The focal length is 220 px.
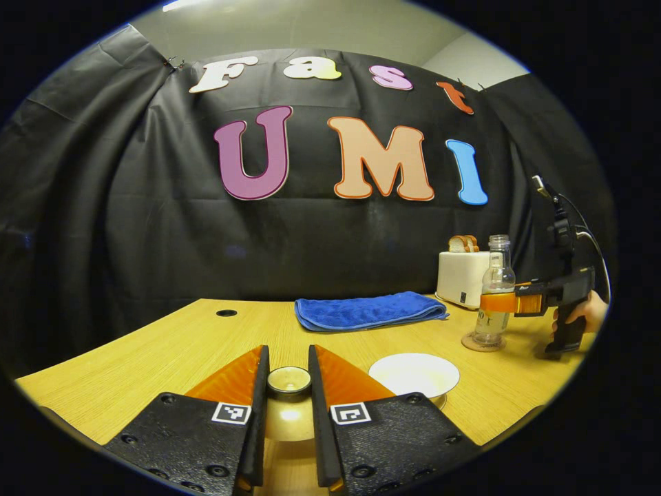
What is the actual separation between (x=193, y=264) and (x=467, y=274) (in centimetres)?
76.3

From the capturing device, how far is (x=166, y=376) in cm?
16.4

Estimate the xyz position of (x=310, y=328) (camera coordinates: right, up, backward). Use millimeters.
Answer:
(-33, -172, -387)

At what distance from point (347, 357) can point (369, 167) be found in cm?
56.6

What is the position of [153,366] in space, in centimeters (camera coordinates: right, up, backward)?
(-21.8, -17.7, -17.5)

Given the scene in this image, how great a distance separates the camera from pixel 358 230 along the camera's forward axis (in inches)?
24.82

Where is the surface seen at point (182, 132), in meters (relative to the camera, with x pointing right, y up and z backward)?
(-0.461, 0.447, -0.512)

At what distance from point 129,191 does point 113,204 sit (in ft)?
0.226

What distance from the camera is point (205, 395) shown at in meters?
0.067

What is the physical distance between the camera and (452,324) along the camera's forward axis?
0.394 meters

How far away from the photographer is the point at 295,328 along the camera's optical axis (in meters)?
0.406

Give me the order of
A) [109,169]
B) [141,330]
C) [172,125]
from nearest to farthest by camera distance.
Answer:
[141,330], [109,169], [172,125]

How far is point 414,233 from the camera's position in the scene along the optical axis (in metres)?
0.650

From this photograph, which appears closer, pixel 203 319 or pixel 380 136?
pixel 203 319

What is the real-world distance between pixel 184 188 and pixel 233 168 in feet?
0.549

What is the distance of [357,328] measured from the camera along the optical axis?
0.395 metres

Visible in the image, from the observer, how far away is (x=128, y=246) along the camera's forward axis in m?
0.431

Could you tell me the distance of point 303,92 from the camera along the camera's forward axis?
589 mm

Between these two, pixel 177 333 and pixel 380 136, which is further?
pixel 380 136

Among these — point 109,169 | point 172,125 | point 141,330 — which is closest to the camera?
point 141,330

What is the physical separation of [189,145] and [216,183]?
0.193 metres

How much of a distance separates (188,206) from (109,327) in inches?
20.07

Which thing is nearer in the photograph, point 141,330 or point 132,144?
point 141,330
